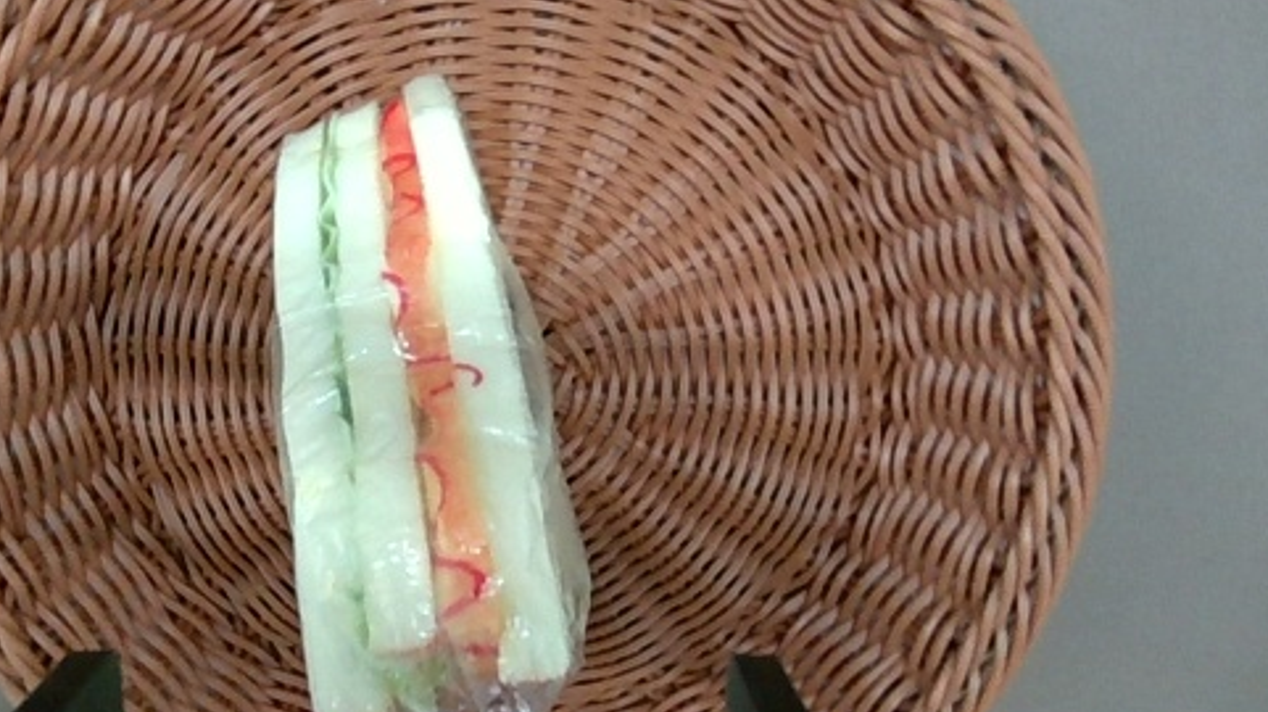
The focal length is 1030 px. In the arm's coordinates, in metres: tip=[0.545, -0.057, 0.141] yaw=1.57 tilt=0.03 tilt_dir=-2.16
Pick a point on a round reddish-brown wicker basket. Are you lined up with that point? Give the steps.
Round reddish-brown wicker basket: at (818, 278)
Where the gripper would land: (440, 630)
Gap right in the picture: about 0.095 m
Gap up in the picture: about 0.051 m
Picture right, in the arm's axes = (cos(yaw), sin(yaw)) = (cos(1.57), sin(1.57)) = (0.001, 1.000)
Picture up, in the arm's axes = (-sin(yaw), cos(yaw)) = (-1.000, 0.001)
Move = gap right * picture right + gap up * picture up = 0.095 * (0.001, 1.000) + 0.051 * (-1.000, 0.001) = (-0.051, 0.095) m
Target = tip + move = (0.545, -0.057) + (-0.051, 0.095) = (0.494, 0.038) m
Distance to move = sqrt((-0.051)^2 + 0.095^2) = 0.108 m
Lined up (within 0.02 m)? 0.108 >= 0.02, so no
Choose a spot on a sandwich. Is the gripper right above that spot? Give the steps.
Sandwich: at (417, 436)
Where the gripper would land: (440, 630)
Gap right in the picture: about -0.006 m
Gap up in the picture: about 0.029 m
Picture right, in the arm's axes = (cos(yaw), sin(yaw)) = (cos(1.57), sin(1.57)) = (0.001, 1.000)
Picture up, in the arm's axes = (-sin(yaw), cos(yaw)) = (-1.000, 0.001)
Move = gap right * picture right + gap up * picture up = -0.006 * (0.001, 1.000) + 0.029 * (-1.000, 0.001) = (-0.029, -0.006) m
Target = tip + move = (0.545, -0.057) + (-0.029, -0.006) = (0.516, -0.063) m
Distance to move = sqrt((-0.029)^2 + (-0.006)^2) = 0.030 m
Lined up (within 0.02 m)? 0.030 >= 0.02, so no
